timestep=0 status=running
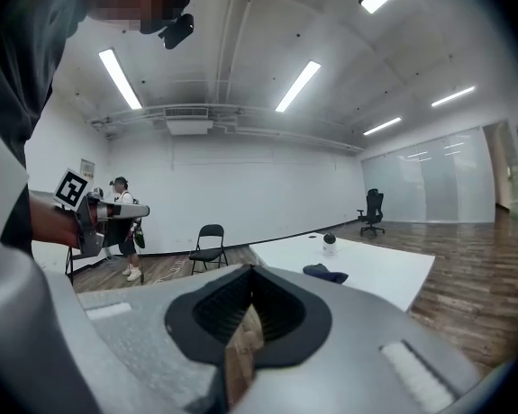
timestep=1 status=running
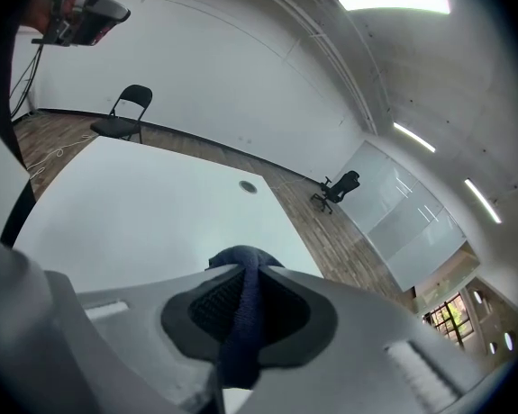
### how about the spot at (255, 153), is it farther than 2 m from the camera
yes

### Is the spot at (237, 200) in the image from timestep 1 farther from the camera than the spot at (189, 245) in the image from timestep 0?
no

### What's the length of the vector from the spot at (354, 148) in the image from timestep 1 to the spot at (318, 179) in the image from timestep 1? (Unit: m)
about 1.61 m

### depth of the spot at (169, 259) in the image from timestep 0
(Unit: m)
about 2.32 m

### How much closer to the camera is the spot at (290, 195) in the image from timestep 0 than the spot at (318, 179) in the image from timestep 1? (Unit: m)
0.89 m

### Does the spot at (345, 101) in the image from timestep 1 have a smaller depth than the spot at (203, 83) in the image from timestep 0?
no

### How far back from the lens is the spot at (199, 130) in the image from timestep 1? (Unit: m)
about 2.10 m

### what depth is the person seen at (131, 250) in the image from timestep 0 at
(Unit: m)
about 1.53 m

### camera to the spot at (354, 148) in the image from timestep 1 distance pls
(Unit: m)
about 3.78 m

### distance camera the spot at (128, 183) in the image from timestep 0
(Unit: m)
about 2.18 m

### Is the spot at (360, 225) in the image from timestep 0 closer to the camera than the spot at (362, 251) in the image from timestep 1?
no

